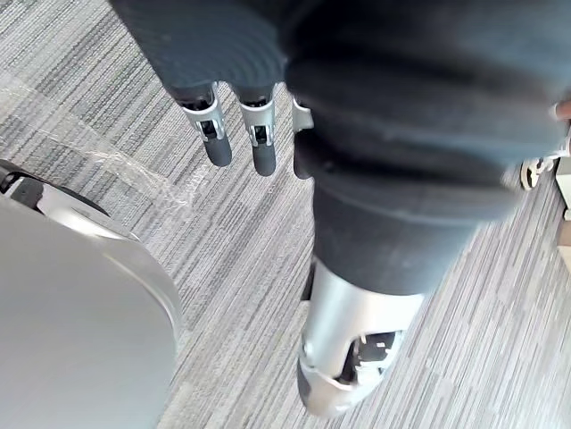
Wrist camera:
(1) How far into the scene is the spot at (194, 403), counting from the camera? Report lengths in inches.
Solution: 23.8 in.
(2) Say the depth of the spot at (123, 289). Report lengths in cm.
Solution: 17.8 cm, roughly.
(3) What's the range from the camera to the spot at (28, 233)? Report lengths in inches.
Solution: Looks like 5.7 in.
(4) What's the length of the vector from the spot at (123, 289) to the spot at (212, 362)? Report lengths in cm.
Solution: ~52.6 cm
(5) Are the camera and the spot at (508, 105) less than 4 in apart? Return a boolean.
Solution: True
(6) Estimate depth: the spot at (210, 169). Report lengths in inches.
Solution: About 23.6 in from the camera.
